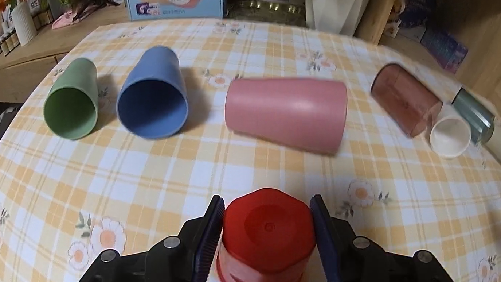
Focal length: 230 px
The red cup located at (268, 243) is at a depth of 92 millimetres.
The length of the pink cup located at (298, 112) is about 104 millimetres.
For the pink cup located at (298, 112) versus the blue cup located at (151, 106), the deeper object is the blue cup.
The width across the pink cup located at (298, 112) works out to 60 millimetres.
